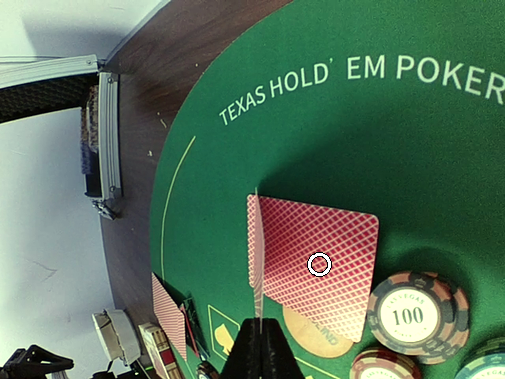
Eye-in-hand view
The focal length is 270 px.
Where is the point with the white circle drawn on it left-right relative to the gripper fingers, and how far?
3.0 cm right

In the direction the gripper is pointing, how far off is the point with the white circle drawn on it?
roughly 3.9 cm

